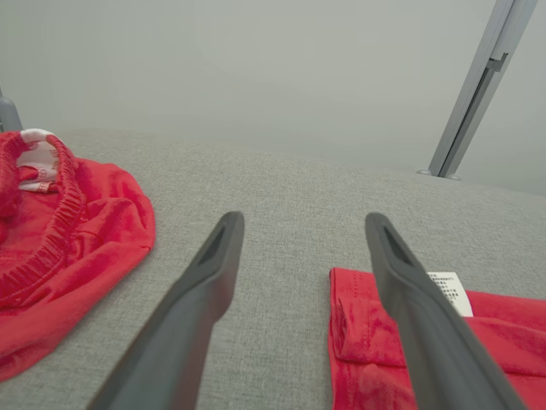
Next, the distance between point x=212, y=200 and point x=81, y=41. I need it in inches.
23.0 in.
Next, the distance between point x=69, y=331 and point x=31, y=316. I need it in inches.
0.9 in.
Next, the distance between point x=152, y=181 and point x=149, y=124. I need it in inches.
18.8 in.
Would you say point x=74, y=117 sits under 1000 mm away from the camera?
Yes.
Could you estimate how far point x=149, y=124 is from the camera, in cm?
73.6 cm.
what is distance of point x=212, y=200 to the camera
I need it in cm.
29.0 cm.
